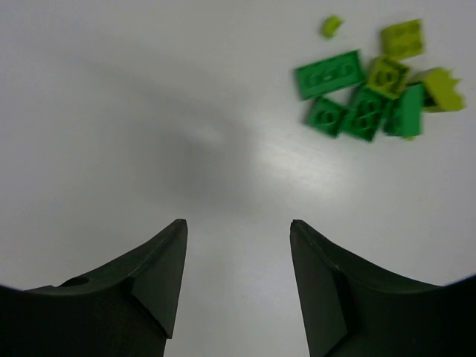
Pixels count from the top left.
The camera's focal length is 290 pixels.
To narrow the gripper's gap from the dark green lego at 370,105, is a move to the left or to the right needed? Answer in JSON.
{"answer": "right"}

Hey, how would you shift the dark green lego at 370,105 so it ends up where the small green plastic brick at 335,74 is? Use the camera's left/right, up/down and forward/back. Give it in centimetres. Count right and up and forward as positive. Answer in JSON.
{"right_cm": -3.4, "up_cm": 3.2, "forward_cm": 0.1}

